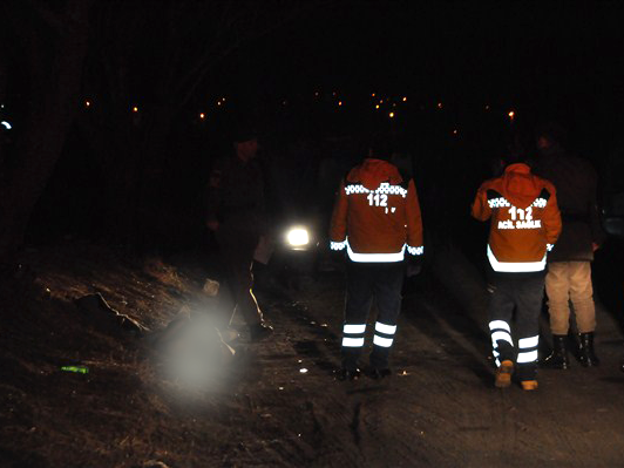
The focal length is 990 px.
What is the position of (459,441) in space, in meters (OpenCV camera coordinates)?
(0.96, 1.35, 6.41)

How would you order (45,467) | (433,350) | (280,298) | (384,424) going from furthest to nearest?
(280,298) → (433,350) → (384,424) → (45,467)

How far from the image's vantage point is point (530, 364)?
7.72 meters

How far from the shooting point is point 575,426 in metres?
6.69

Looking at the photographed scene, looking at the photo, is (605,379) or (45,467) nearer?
(45,467)

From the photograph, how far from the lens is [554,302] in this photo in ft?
28.1

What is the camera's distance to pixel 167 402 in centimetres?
705

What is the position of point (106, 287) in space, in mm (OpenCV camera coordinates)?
(-2267, 594, 10851)

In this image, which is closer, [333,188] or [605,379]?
[605,379]

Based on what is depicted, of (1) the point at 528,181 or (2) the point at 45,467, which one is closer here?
(2) the point at 45,467

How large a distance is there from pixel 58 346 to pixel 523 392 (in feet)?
12.0

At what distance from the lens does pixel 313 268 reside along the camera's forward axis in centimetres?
1377

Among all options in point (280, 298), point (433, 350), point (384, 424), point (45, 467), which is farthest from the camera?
point (280, 298)

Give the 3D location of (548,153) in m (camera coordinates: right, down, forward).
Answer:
(2.00, -0.68, 8.35)

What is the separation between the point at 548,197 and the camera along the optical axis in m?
7.73

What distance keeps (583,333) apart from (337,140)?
6.60 metres

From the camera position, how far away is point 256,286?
529 inches

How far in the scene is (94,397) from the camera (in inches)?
265

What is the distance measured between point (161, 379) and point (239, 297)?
2131mm

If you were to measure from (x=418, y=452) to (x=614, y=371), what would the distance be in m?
2.82

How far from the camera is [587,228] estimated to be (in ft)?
27.6

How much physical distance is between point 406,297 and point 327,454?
673cm

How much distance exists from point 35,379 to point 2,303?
145 cm
